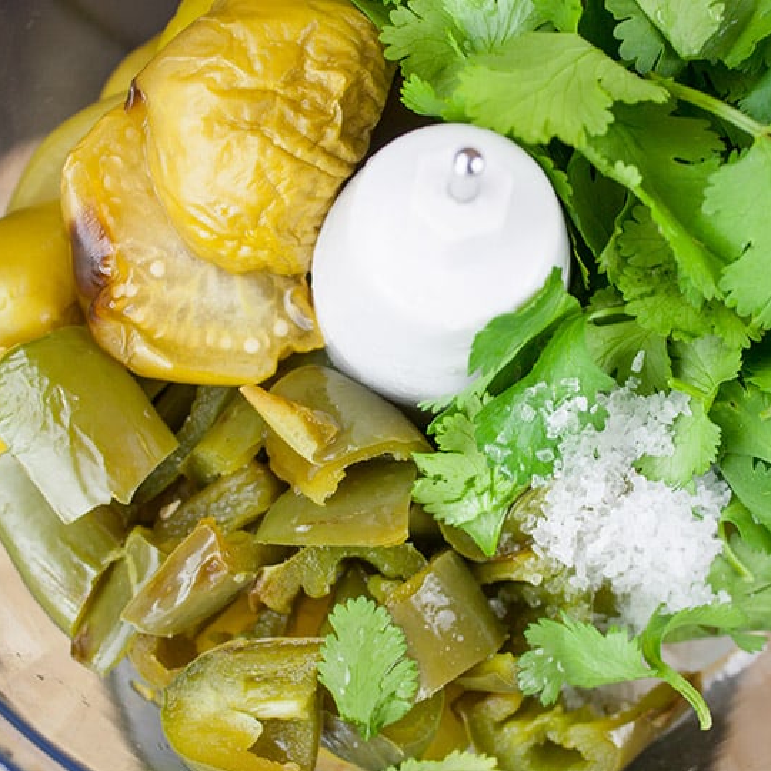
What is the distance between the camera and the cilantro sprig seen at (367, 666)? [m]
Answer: It's about 0.291 m away.
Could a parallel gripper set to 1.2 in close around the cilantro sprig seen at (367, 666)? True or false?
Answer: true
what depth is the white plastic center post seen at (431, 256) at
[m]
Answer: It's 0.275 m away.
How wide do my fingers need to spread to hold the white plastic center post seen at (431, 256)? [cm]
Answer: It's about 4.3 cm across.
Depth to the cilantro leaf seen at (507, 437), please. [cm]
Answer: Around 27.9 cm.
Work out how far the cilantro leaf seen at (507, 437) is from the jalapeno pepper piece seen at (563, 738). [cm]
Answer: Looks like 6.1 cm.
